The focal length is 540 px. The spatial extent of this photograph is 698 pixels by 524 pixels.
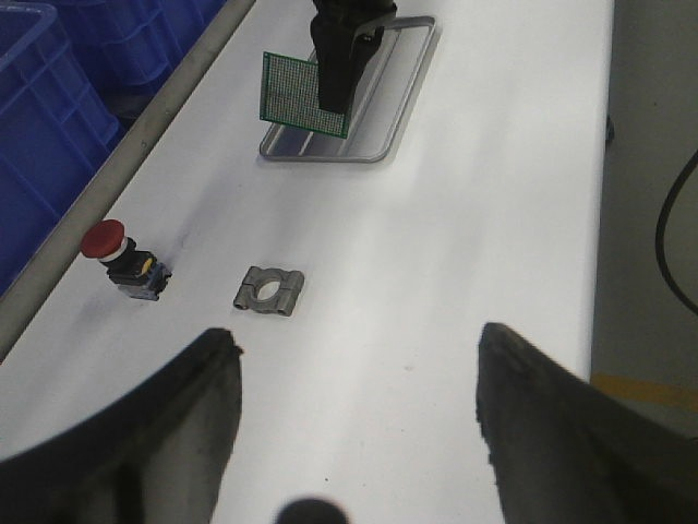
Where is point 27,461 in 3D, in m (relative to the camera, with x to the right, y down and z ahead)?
(-0.039, 0.027, 0.066)

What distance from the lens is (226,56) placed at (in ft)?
2.322

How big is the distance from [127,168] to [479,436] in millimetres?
466

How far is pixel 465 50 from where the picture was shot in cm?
57.8

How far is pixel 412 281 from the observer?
1.373 feet

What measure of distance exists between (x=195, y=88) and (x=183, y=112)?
0.045 metres

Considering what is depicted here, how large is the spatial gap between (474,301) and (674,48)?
58.33 inches

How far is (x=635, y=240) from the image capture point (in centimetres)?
118.5

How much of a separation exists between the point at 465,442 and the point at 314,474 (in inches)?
3.89

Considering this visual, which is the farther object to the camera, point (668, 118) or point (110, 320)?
point (668, 118)

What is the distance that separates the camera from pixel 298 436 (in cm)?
36.8

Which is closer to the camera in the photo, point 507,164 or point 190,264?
point 507,164

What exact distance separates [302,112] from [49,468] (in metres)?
0.464

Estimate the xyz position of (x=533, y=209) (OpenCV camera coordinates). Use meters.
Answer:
(0.146, -0.024, 0.428)

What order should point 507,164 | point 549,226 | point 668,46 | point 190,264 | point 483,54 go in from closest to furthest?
point 549,226 → point 507,164 → point 190,264 → point 483,54 → point 668,46

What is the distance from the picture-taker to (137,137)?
2.002ft

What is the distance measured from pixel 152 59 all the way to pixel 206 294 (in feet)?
1.053

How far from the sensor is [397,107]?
55.0cm

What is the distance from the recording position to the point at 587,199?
42.0 cm

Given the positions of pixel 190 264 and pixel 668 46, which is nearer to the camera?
pixel 190 264

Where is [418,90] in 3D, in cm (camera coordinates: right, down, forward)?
(7.1, -15.5, 55.9)

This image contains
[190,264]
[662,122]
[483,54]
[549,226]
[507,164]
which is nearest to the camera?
[549,226]

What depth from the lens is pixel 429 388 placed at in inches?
14.28
